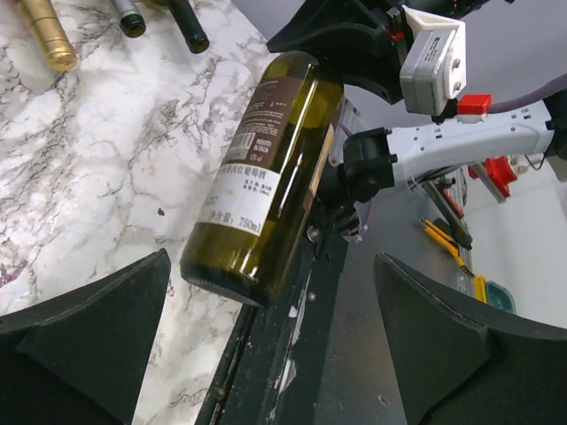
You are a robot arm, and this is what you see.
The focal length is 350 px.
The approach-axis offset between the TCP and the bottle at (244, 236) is 48 millimetres.
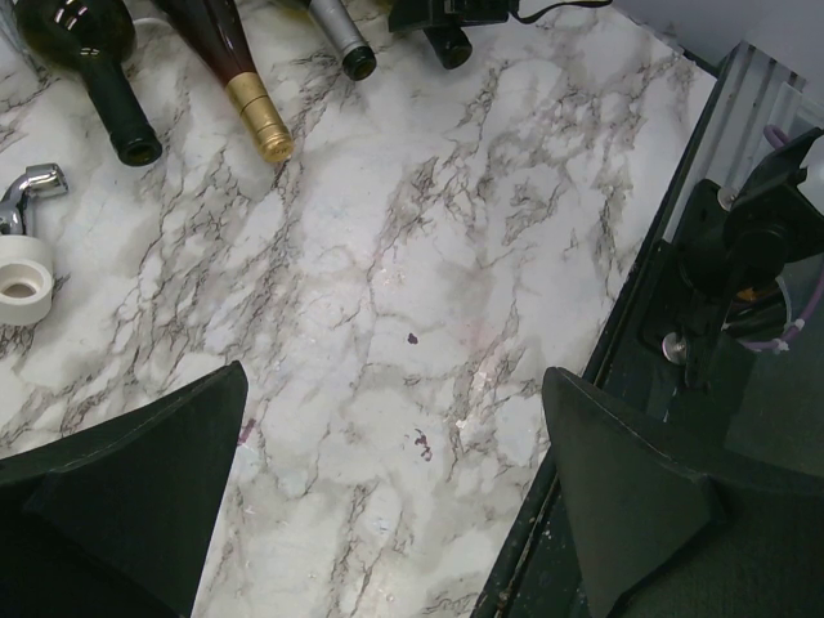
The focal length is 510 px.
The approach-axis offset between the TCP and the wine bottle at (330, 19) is 362 millimetres.
